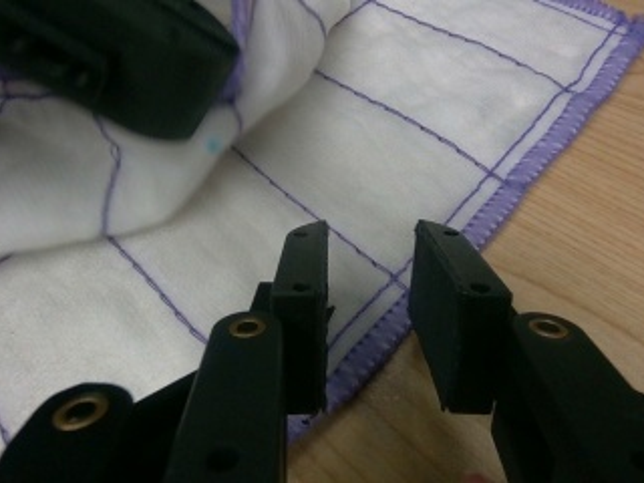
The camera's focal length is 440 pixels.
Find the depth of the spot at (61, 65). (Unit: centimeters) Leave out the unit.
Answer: 7.4
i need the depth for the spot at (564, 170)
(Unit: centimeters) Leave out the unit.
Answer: 12.9
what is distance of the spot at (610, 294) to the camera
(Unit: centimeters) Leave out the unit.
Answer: 10.9
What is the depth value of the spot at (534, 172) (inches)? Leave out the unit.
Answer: 5.1
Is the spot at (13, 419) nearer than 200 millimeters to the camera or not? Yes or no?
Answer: Yes
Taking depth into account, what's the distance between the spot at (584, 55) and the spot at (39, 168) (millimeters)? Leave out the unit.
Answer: 183
